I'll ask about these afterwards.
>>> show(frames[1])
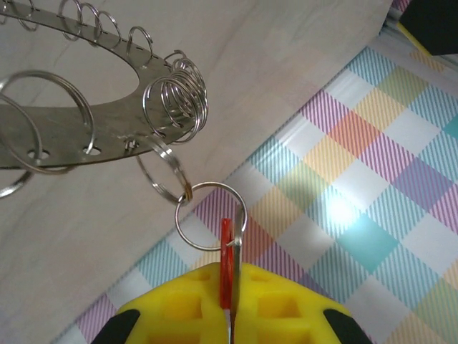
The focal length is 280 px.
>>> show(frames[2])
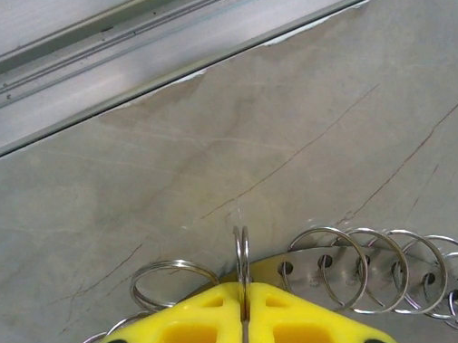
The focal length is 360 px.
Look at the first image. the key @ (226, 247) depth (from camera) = 75 millimetres
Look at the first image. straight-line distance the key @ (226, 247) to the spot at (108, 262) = 495 millimetres
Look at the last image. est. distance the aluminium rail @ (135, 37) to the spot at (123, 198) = 40 millimetres
